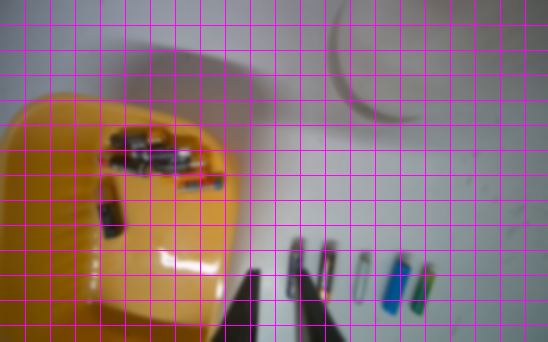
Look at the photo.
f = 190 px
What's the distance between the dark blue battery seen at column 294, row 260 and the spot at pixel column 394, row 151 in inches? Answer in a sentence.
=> A straight line from the dark blue battery seen at column 294, row 260 to the spot at pixel column 394, row 151 would be 5.5 inches long.
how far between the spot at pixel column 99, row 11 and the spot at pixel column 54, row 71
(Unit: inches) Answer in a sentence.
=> A string stretched from the spot at pixel column 99, row 11 to the spot at pixel column 54, row 71 would measure 2.7 inches.
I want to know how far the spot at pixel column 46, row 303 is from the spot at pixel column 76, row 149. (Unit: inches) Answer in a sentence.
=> Measured point to point, the spot at pixel column 46, row 303 and the spot at pixel column 76, row 149 are 5.1 inches apart.
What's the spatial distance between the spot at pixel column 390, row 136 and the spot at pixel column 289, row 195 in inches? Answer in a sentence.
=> In the real scene, the spot at pixel column 390, row 136 and the spot at pixel column 289, row 195 are separated by 4.4 inches, point to point.
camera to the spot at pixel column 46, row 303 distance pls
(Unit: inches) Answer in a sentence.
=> As far as I can tell, the spot at pixel column 46, row 303 is 6.6 inches from the camera.
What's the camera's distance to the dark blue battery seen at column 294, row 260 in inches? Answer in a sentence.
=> As far as I can tell, the dark blue battery seen at column 294, row 260 is 7.4 inches from the camera.
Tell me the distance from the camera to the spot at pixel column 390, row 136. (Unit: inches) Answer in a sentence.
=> Seen from the camera, the spot at pixel column 390, row 136 lies at a depth of 7.4 inches.
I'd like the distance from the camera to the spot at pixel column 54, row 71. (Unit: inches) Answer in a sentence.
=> From the viewpoint of this photo, the spot at pixel column 54, row 71 is 7.3 inches away.
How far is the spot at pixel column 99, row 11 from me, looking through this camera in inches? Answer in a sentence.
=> The z-distance from the camera to the spot at pixel column 99, row 11 is 7.1 inches.
